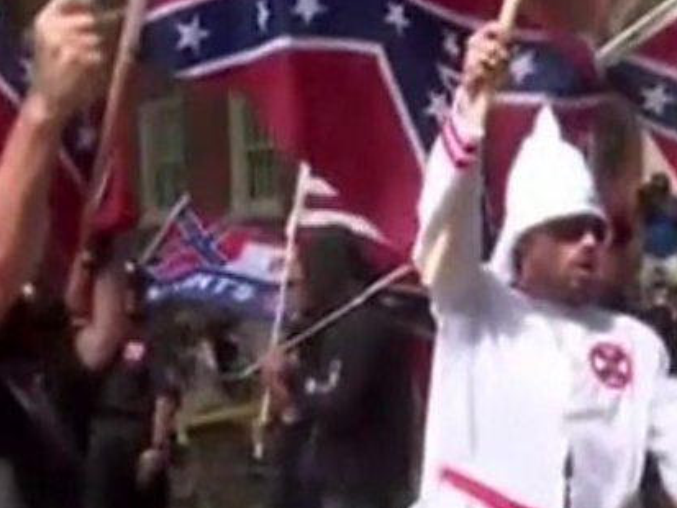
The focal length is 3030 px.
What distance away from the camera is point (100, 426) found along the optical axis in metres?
13.1

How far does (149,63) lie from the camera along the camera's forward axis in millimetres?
7698

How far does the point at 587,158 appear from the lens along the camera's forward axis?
745 cm

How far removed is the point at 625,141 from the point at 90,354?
4589 mm

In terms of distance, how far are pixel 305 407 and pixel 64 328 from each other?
544cm

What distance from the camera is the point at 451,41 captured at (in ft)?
25.3

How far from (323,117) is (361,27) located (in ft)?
0.81

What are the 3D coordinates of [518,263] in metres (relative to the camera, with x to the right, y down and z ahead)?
(0.38, 0.02, 6.42)

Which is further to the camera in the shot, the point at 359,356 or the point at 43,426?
the point at 359,356

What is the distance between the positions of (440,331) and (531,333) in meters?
0.22

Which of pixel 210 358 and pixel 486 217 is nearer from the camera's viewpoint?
pixel 486 217

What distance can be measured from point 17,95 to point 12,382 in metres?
2.72

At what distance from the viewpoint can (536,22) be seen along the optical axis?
834 centimetres

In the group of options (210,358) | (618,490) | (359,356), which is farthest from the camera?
(210,358)

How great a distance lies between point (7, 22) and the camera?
8.56 m

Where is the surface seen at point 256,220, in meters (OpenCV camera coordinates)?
(-0.56, -0.23, 20.64)

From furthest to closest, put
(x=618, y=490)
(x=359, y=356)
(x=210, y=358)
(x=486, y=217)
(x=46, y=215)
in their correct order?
(x=210, y=358)
(x=359, y=356)
(x=486, y=217)
(x=618, y=490)
(x=46, y=215)

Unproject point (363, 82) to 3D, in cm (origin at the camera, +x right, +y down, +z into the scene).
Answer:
(6, -43, 764)

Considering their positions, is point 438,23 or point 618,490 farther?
point 438,23

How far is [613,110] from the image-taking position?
26.5ft

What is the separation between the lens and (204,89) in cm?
838

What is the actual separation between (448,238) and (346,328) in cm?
415

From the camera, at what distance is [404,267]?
9001 mm
